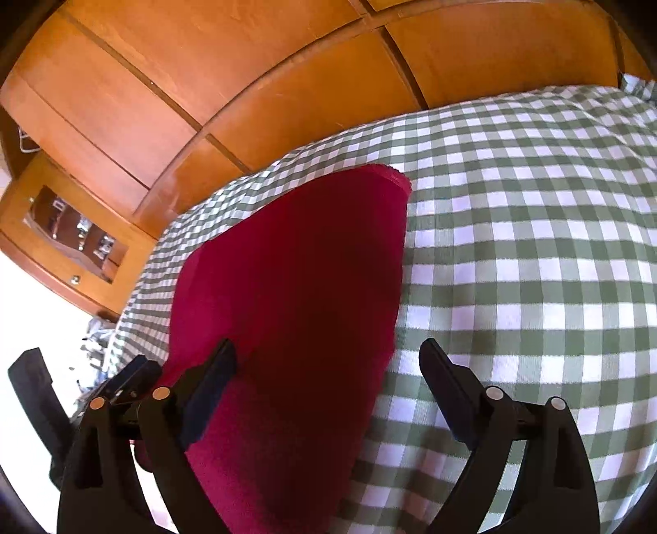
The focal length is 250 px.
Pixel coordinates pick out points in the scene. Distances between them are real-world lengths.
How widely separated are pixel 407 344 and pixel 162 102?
2.128ft

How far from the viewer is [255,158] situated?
51.6 cm

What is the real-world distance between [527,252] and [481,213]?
0.049 m

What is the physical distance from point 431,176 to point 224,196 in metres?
0.427

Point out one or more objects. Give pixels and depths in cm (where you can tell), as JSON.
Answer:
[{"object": "checked cloth", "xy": [513, 247], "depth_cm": 13.7}, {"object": "garment", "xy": [296, 296]}, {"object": "glass door", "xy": [74, 234]}]

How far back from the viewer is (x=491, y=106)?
21.0 centimetres

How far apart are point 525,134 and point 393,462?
29.6 cm

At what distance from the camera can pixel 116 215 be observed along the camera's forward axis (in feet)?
2.676

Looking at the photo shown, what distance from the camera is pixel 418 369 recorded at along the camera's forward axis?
137mm

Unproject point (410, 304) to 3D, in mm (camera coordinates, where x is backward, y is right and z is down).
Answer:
(-161, 52, 23)

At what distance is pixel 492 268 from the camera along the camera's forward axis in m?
0.140

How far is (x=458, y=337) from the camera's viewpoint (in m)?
0.132

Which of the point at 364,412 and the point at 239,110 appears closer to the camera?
the point at 364,412

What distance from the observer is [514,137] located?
174 millimetres

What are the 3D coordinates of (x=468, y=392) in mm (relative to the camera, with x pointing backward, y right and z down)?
(-68, 46, 41)

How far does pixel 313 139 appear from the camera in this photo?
0.441 metres

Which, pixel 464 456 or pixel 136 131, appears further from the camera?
pixel 136 131

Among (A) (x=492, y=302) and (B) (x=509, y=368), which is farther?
(A) (x=492, y=302)
